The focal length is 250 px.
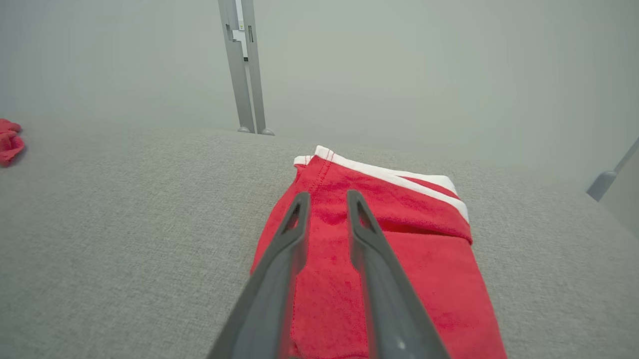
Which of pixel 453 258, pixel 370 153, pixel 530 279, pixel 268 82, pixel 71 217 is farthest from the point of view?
pixel 268 82

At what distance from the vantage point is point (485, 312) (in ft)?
0.502

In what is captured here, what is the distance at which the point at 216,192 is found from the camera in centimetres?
26.8

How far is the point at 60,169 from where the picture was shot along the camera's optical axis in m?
0.299

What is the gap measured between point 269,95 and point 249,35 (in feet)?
0.481

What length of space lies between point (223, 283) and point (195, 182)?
0.140 metres

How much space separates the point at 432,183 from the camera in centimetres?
21.9

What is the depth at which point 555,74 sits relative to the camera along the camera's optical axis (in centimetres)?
52.5

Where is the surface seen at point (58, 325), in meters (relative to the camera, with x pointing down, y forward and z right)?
(0.099, 0.157, -0.177)

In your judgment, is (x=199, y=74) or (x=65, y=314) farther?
(x=199, y=74)

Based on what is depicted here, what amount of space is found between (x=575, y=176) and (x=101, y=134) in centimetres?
107.6

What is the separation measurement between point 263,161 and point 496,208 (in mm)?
282

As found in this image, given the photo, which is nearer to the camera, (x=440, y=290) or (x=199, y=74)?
(x=440, y=290)

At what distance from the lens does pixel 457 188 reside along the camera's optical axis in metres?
0.299

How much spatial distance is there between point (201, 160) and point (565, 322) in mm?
388

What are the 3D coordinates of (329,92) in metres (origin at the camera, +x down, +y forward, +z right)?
(-0.223, 0.637, 0.025)

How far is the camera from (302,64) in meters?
0.609

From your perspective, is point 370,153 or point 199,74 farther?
point 199,74

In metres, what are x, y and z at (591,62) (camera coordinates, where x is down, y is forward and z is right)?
(-0.251, 0.498, 0.583)

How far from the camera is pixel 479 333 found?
5.64 inches

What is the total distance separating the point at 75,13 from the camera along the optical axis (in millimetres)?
624

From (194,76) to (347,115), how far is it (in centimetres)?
43.2

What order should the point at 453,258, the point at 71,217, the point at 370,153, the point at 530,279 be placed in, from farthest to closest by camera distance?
the point at 370,153
the point at 71,217
the point at 530,279
the point at 453,258
